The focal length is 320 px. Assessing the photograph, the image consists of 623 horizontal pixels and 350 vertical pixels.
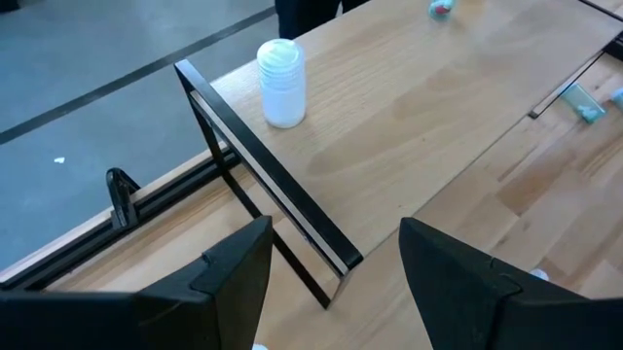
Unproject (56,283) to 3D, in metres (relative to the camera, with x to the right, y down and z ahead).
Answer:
(-0.272, 0.112, 0.331)

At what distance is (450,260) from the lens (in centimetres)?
7.7

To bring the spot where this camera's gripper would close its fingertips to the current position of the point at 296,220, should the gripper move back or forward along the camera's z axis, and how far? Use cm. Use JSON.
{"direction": "forward", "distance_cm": 10.9}

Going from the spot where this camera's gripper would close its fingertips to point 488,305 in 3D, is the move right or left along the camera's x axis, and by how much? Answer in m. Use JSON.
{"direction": "right", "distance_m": 0.026}

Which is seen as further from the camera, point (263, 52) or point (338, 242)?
point (263, 52)

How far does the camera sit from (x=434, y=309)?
0.084 metres

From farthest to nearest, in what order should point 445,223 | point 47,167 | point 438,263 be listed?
point 47,167, point 445,223, point 438,263

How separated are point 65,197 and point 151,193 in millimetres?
1226

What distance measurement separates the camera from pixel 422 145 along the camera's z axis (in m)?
0.245

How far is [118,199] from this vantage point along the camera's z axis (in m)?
0.342

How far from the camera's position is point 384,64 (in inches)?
11.35

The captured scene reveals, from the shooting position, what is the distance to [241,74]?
276 mm

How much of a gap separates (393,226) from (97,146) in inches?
61.65

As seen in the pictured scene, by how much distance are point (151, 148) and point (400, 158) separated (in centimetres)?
140.0

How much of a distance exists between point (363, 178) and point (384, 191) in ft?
0.058

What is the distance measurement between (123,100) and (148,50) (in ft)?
1.189

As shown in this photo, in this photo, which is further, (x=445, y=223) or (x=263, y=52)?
(x=445, y=223)

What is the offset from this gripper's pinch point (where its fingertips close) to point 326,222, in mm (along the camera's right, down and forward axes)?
(-3, 6, 71)

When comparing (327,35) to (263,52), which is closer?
(263,52)

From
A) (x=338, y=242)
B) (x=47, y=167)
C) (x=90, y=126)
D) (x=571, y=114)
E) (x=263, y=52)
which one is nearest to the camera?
(x=338, y=242)

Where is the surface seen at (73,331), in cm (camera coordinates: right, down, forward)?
(-2.7, 1.7, 3.5)

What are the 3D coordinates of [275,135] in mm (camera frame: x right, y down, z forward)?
(-29, -33, 247)

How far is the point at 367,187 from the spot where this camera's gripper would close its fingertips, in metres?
0.121

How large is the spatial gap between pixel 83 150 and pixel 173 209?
4.354 feet

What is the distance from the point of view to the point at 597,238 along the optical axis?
364 millimetres

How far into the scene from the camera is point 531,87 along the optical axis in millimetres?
278

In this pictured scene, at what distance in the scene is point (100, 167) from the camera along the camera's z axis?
1.339m
